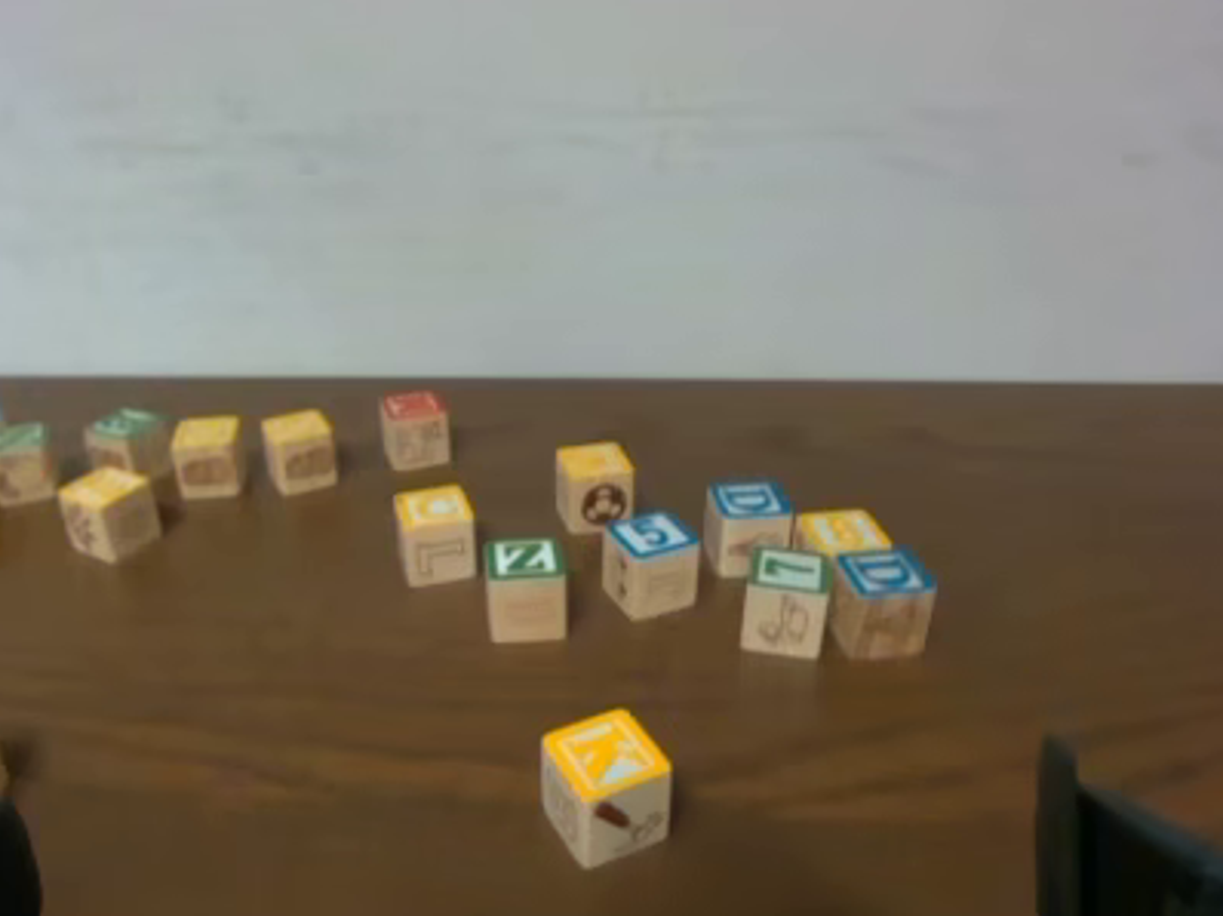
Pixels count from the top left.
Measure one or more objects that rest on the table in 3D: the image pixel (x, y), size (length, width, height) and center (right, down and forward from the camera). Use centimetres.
wooden alphabet block: [606, 779]; [3.2, 3.0, 3.2]; [-0.3, 10.3, 30.1] cm

